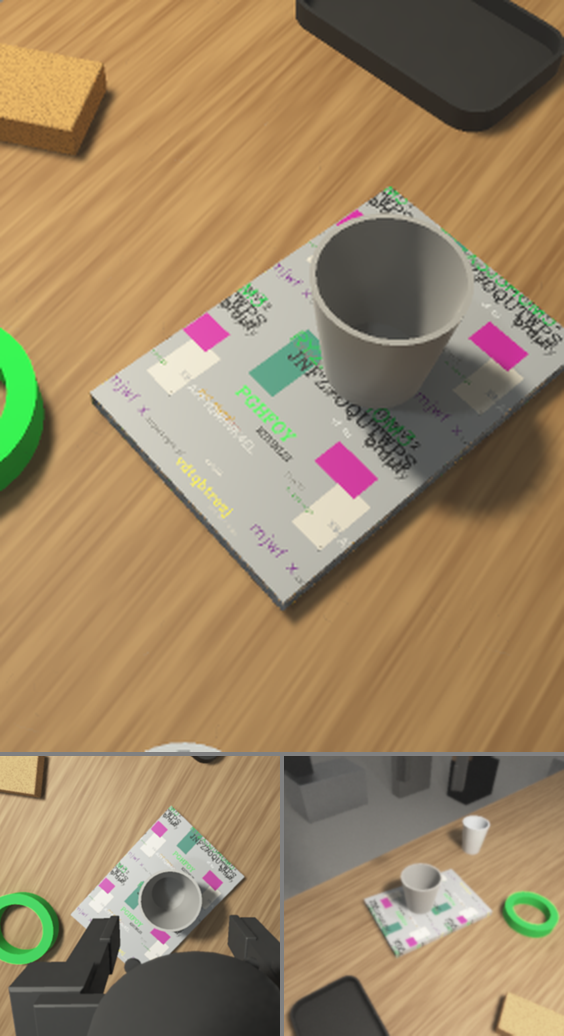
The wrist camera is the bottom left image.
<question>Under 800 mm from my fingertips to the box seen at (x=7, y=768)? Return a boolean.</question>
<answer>True</answer>
